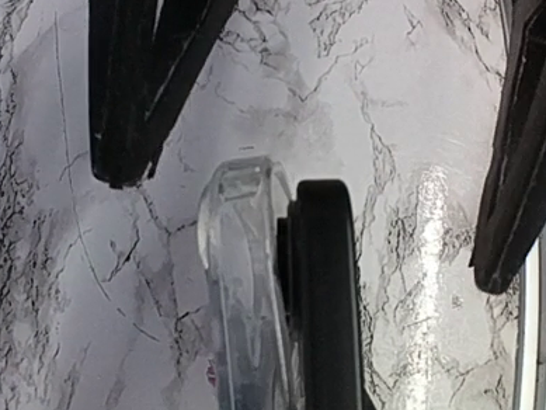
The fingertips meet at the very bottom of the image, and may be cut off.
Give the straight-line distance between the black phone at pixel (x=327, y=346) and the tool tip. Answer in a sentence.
The black phone at pixel (x=327, y=346) lies roughly 0.046m from the fingertips.
